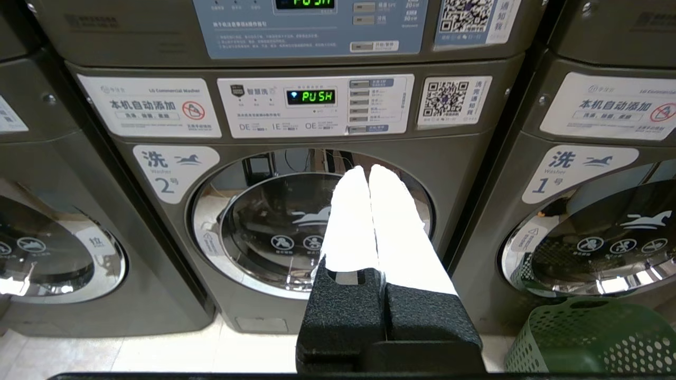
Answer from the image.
Which is nearer to the camera, would you say: the washer doors located at (311, 233) or the green perforated laundry basket located at (591, 338)? washer doors
farther from camera: the spot at (311, 72) or the spot at (493, 346)? spot at (493, 346)
From this vantage point, how far off is the spot at (493, 318) (inches)? Just the number. 42.2
What's the z-distance of the spot at (559, 33) from the camera (inches)? Just the number. 18.7
Need depth of the spot at (518, 258) from the camera. (in inches) Just the number. 32.0
Let me know the depth of the spot at (287, 183). (in inches) Just the number. 25.7
what depth is the spot at (578, 144) at
(in inches) Just the number. 22.3
